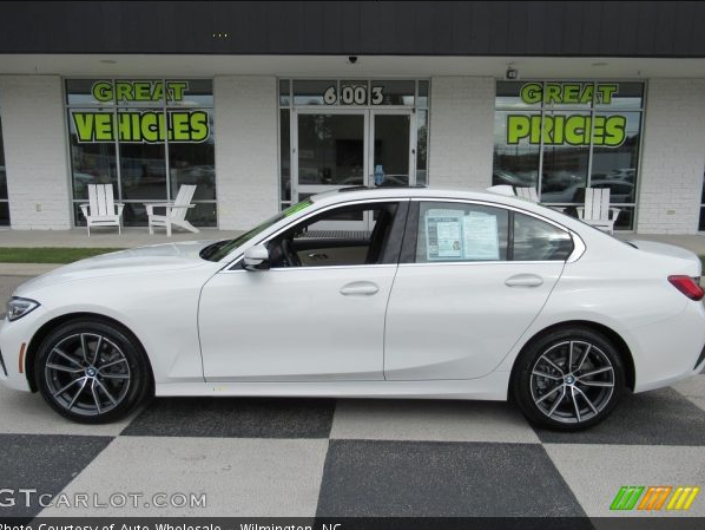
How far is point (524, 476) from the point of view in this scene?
326 cm

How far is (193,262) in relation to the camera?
393 cm

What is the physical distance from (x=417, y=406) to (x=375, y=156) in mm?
9527

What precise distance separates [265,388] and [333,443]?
57 cm

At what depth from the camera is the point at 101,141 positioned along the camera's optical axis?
44.2 feet

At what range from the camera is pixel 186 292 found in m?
3.69

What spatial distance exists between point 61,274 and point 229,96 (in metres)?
9.78

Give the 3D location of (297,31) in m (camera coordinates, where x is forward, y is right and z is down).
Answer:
(10.21, -1.00, -4.25)

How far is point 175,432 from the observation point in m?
3.73

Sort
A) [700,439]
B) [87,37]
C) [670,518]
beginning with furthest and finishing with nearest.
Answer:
[87,37]
[700,439]
[670,518]

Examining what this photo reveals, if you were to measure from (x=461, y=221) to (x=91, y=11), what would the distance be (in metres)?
9.45

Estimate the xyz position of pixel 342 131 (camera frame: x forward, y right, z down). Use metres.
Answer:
(13.00, -0.23, -3.08)

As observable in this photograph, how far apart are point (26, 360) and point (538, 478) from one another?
3.33 metres

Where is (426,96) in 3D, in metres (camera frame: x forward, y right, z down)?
(12.91, 1.70, -3.88)

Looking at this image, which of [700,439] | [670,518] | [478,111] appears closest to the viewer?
[670,518]

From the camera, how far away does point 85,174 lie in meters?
13.6

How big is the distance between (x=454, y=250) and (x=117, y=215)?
1116 cm

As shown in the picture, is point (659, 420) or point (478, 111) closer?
point (659, 420)

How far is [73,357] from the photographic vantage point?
381cm

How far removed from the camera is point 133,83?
13.2 meters

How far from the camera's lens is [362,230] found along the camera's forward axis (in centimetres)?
536

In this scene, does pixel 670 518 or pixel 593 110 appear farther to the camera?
pixel 593 110

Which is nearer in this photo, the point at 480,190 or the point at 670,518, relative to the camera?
the point at 670,518
